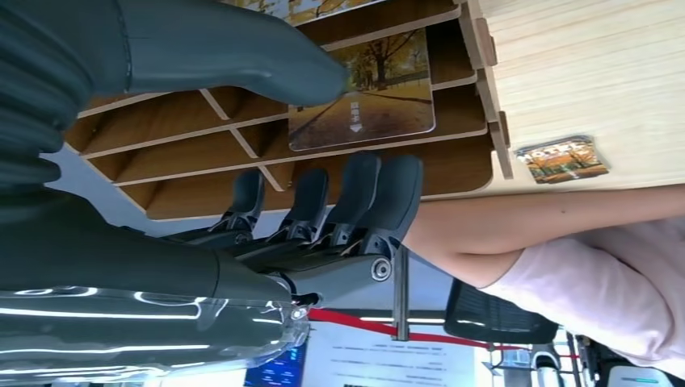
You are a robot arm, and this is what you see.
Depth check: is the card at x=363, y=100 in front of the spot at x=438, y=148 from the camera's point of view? Yes.
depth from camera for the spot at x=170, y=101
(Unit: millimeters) That's 195 millimeters.
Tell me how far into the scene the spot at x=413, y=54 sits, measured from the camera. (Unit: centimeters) 13.6 centimeters from the camera.
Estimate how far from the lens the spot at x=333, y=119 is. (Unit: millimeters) Close to 144 millimeters.
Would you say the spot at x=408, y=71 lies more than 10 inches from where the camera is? No.
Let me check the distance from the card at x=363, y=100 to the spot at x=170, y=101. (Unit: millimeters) They're about 120 millimeters apart.
